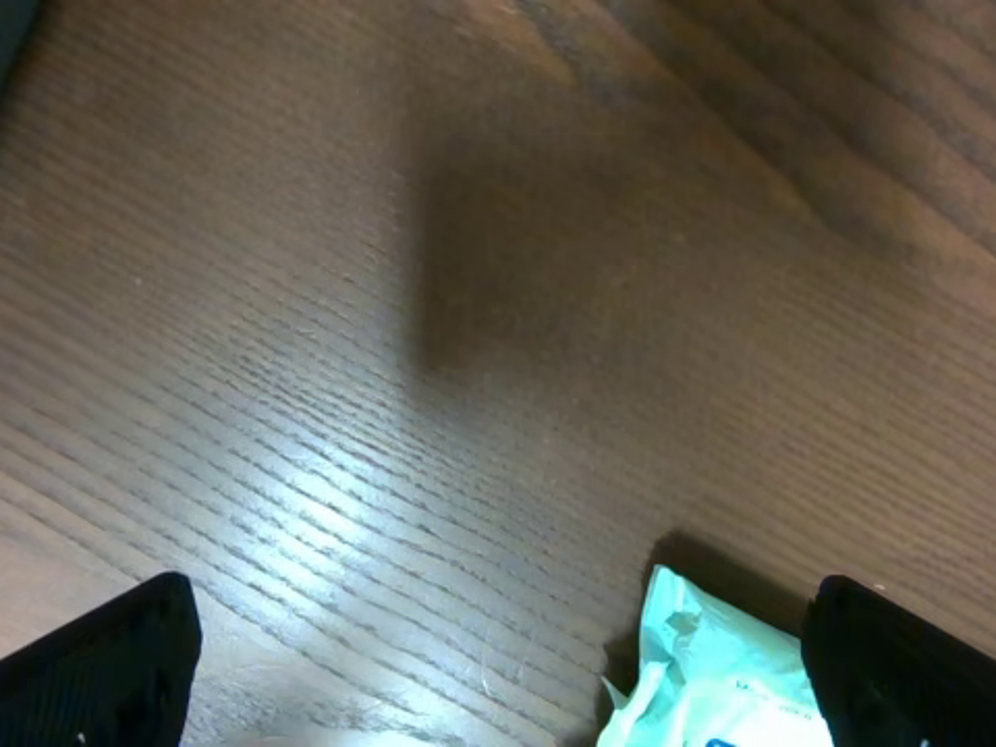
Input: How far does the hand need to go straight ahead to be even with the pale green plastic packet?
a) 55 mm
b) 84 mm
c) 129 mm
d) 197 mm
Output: a) 55 mm
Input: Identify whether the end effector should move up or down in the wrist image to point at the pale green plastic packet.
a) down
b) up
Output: a) down
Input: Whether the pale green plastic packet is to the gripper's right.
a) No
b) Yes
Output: b) Yes
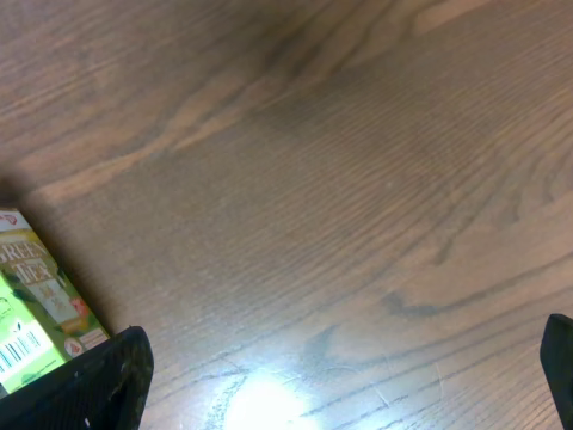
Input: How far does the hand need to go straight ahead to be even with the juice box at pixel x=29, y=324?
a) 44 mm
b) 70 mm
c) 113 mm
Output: c) 113 mm
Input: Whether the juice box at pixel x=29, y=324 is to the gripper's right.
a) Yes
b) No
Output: b) No
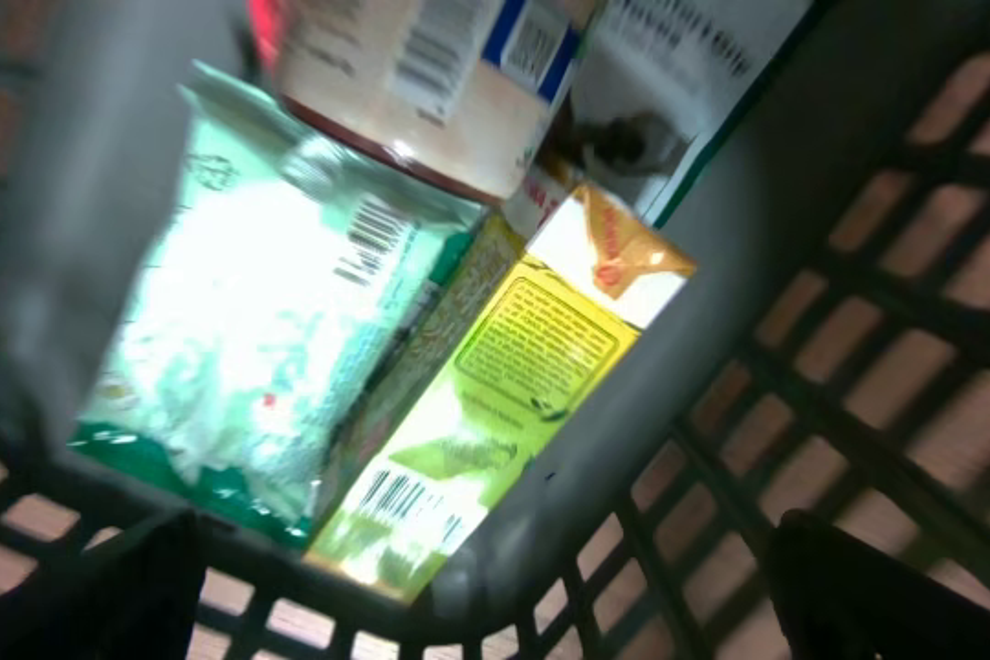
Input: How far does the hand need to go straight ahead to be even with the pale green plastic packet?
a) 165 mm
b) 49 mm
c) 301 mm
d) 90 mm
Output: d) 90 mm
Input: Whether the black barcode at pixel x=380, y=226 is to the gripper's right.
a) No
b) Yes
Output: a) No
